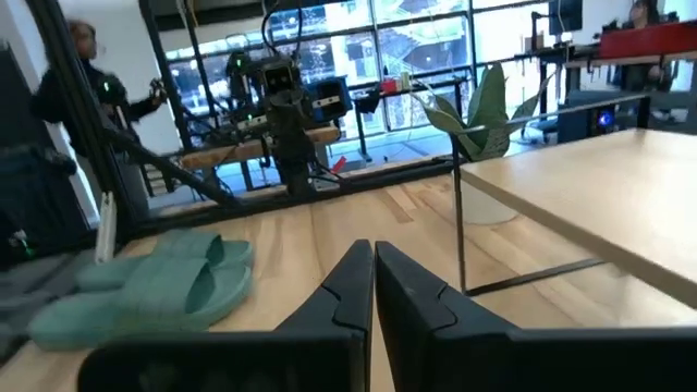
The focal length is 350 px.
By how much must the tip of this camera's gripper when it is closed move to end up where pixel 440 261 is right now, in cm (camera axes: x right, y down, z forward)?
(11.1, 6.8, 35.3)

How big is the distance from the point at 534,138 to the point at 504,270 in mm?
3904

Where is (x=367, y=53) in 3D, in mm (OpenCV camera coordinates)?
(228, -1610, 4035)

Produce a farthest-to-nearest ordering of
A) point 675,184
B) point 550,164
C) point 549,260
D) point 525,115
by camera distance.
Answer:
point 525,115
point 549,260
point 550,164
point 675,184

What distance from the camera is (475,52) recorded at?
13.286 ft

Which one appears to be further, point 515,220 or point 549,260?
point 515,220

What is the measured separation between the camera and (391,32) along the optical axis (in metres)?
3.97

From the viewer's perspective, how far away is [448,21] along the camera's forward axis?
396.0 cm

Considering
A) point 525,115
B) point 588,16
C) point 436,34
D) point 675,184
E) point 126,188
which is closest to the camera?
point 675,184

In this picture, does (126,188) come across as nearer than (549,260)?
No

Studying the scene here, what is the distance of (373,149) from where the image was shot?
13.611ft

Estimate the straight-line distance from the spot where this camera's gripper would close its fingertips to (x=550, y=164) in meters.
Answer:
0.26

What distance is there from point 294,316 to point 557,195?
234 millimetres

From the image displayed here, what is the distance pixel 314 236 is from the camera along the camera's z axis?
0.60 metres

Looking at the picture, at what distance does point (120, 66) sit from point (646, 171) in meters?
3.68

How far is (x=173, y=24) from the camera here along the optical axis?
368.5cm

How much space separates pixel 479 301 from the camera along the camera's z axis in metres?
0.38

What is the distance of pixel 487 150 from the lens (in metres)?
0.50

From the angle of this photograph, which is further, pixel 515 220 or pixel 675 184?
pixel 515 220

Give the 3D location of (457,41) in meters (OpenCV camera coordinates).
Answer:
(1.265, -1.756, 4.042)

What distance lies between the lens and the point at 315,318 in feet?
0.20

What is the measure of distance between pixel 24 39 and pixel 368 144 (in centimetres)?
321.2

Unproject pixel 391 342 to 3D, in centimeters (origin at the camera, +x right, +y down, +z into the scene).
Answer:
(1.1, 3.6, 8.5)

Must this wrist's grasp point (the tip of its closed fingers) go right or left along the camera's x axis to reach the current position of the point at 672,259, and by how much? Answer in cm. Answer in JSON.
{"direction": "right", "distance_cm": 13.3}

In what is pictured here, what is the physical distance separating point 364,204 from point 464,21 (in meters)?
4.03

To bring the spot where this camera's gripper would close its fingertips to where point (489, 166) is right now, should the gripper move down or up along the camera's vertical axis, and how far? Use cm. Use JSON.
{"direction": "up", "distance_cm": 4.5}

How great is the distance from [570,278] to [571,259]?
42mm
